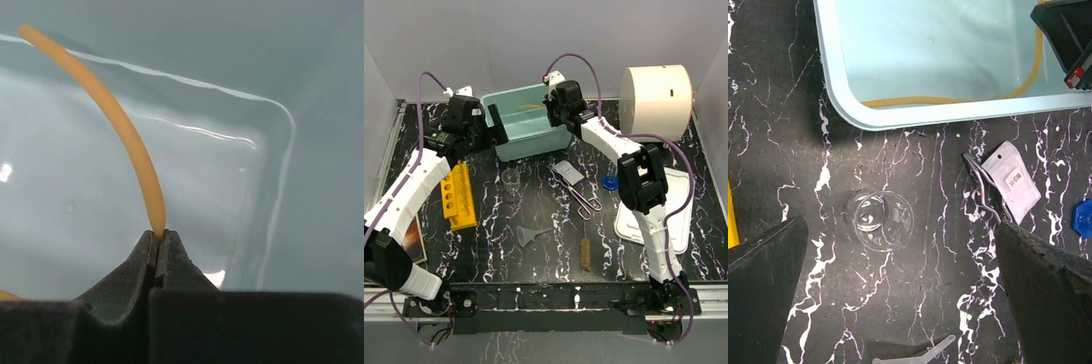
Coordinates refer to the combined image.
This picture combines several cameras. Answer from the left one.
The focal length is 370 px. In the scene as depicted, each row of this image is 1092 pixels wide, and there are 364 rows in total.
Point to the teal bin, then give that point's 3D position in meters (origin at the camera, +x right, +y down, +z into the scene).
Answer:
(346, 156), at (0.064, -0.010, 0.145)

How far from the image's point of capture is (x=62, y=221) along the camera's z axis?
0.246 meters

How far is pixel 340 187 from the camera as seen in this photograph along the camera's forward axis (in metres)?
0.147

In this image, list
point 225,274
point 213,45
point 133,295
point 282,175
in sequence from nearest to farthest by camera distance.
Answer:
point 133,295 → point 213,45 → point 282,175 → point 225,274

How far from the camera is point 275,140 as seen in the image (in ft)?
0.777

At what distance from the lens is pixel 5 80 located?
26.0 centimetres

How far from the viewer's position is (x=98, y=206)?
24.8 centimetres

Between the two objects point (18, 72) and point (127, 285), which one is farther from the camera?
point (18, 72)

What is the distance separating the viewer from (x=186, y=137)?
9.99 inches

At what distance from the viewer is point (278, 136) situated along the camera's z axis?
0.233 m

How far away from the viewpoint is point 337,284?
0.135 metres

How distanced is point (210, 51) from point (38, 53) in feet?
0.384

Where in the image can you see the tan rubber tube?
[115,114]

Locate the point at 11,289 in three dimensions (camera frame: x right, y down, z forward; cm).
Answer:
(-11.1, 7.0, 23.7)

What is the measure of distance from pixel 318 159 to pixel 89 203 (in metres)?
0.148

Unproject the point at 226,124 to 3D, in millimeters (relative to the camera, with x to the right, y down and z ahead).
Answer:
(30, -38, 250)

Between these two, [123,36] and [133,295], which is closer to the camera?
[133,295]

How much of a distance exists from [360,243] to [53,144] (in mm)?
203

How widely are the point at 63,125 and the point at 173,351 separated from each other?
245 mm
